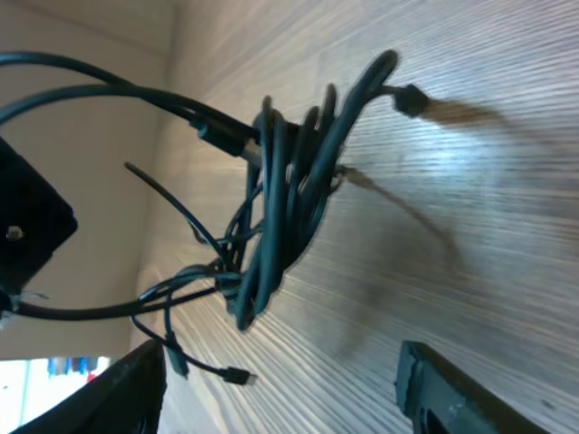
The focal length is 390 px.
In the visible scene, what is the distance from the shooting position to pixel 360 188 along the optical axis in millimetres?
257

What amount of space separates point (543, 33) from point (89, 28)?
0.83 meters

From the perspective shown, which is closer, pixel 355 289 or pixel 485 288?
pixel 485 288

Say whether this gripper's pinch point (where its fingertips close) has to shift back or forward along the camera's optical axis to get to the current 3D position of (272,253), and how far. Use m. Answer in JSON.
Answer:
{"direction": "forward", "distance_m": 0.031}

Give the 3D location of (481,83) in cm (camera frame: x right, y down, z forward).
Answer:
(9.3, -6.5, 18.9)

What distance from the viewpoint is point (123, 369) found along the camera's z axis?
74 mm

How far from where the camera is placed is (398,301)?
21.8cm

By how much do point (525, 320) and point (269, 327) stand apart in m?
0.22

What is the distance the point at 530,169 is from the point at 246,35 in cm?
39.0

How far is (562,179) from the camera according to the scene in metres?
0.15

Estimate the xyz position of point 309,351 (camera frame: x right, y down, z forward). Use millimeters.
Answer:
(14, 98, 285)

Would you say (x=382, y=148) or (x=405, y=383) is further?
(x=382, y=148)

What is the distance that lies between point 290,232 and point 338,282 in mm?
144

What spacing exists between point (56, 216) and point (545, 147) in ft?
0.76

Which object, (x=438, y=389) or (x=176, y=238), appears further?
(x=176, y=238)

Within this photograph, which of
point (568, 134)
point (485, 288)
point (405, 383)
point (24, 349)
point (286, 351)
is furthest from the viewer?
point (24, 349)

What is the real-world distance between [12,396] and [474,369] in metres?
2.43

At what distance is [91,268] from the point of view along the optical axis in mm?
804

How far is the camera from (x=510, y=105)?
0.574ft

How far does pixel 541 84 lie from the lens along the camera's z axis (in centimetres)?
16.5

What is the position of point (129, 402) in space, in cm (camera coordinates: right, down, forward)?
(-3.0, 3.5, 7.3)

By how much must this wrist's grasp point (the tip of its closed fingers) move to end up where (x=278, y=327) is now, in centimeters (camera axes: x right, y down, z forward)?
(-0.9, 5.8, 23.2)

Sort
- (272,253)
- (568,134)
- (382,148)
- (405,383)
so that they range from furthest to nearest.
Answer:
(382,148) > (568,134) > (272,253) > (405,383)

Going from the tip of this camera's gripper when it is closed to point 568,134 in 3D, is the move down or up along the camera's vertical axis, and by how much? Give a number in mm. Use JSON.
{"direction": "up", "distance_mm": 67}

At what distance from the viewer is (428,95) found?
8.49 inches

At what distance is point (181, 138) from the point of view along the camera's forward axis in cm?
67.0

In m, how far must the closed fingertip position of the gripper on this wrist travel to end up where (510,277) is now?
0.12
